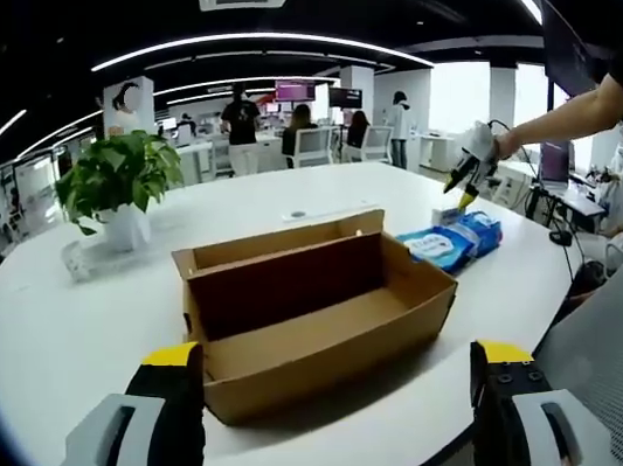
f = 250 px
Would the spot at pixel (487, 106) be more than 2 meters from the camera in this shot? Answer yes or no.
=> yes
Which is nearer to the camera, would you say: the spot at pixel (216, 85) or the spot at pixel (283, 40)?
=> the spot at pixel (283, 40)
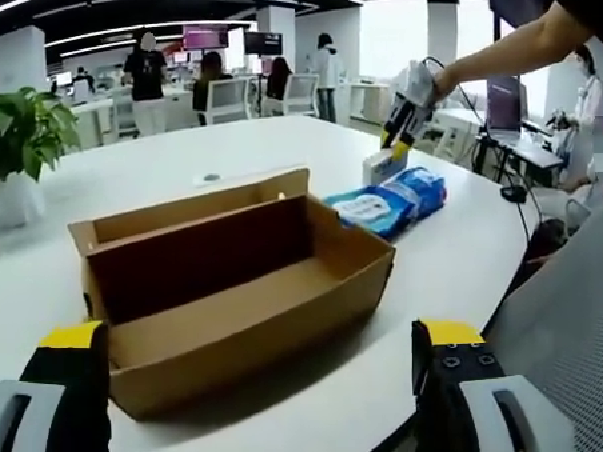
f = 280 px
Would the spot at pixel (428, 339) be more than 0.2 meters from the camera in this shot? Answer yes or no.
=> no
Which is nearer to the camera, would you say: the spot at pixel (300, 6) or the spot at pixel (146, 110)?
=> the spot at pixel (146, 110)
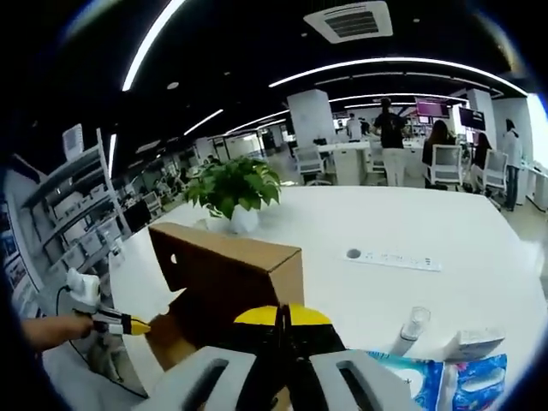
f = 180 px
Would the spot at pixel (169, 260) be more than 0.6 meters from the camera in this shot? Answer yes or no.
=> no
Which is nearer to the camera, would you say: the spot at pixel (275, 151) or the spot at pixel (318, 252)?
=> the spot at pixel (318, 252)
